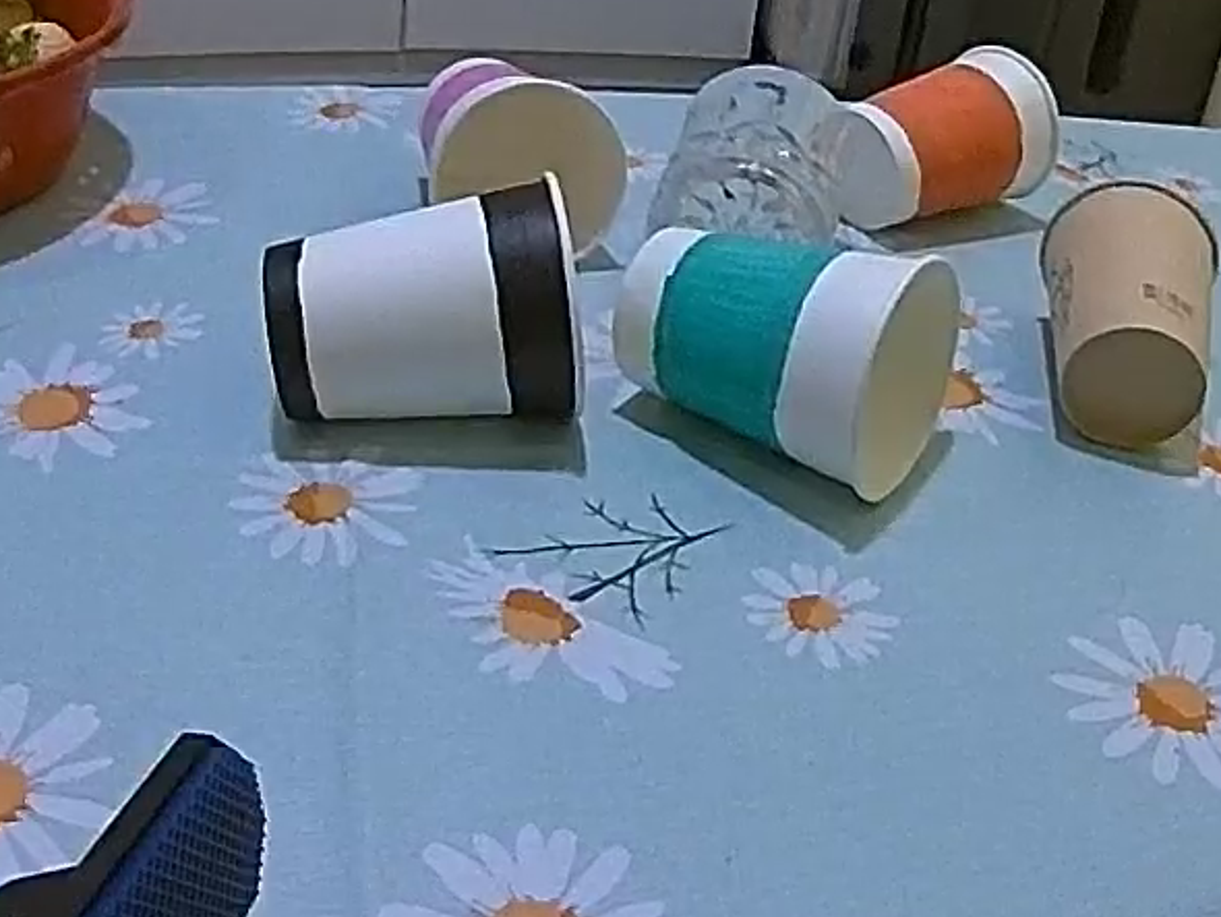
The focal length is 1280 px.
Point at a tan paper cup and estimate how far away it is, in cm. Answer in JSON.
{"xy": [1126, 311], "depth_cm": 41.7}
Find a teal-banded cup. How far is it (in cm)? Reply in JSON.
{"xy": [795, 357], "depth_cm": 36.5}
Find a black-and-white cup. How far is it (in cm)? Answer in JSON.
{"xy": [421, 328], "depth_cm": 35.8}
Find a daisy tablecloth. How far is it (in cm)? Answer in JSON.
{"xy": [559, 771], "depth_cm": 28.8}
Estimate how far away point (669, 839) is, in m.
0.276
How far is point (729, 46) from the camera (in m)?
1.843
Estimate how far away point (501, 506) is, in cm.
36.6
